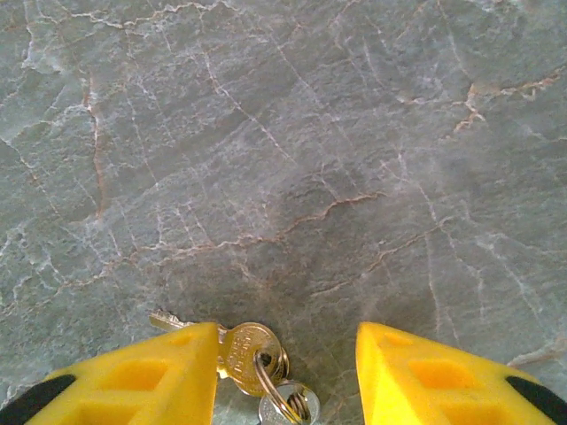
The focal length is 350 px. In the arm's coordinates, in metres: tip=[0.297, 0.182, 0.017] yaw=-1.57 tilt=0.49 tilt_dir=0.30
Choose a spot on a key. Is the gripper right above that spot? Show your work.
Key: pixel (241, 341)
Going straight down, the gripper lands at: (290, 335)
Error right in the image ≈ -0.013 m
Error up in the image ≈ -0.001 m
Image right, in the arm's axes = (cos(yaw), sin(yaw)) = (cos(-1.57), sin(-1.57)) = (0.001, -1.000)
Image up, in the arm's axes = (-sin(yaw), cos(yaw)) = (1.000, 0.001)
Move = error right × image right + error up × image up = -0.013 × (0.001, -1.000) + (-0.001) × (1.000, 0.001) = (-0.001, 0.013) m
Target = tip + move = (0.297, 0.182) + (-0.001, 0.013) = (0.296, 0.195) m
Distance to move = √((-0.001)² + 0.013²) = 0.013 m
Lined up (within 0.02 m)? 0.013 < 0.02, so yes
